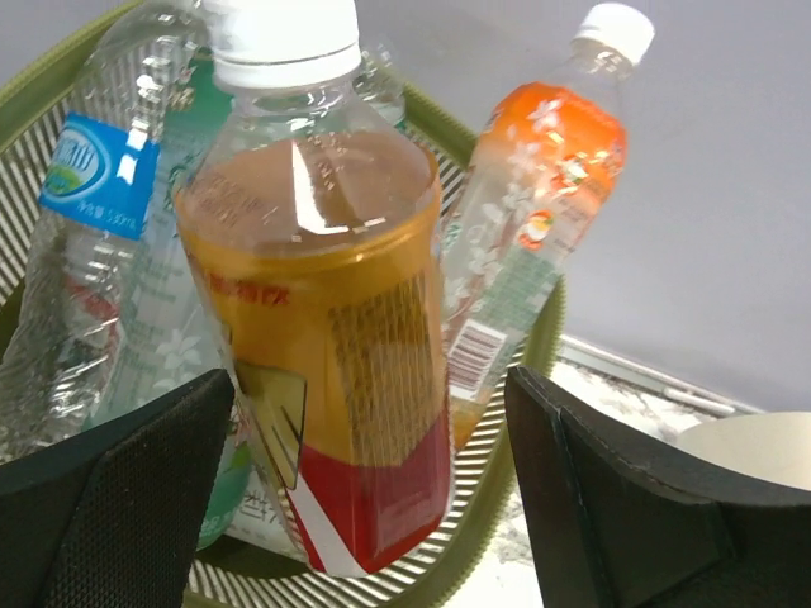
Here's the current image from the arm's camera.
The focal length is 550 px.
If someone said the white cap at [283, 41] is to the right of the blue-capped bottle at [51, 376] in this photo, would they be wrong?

No

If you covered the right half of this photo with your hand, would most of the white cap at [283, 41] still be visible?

Yes

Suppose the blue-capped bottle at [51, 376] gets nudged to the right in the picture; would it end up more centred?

Yes

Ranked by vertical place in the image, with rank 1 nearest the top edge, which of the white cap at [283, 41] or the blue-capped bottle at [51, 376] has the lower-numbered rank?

The white cap

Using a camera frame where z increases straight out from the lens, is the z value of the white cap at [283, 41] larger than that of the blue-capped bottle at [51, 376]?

No

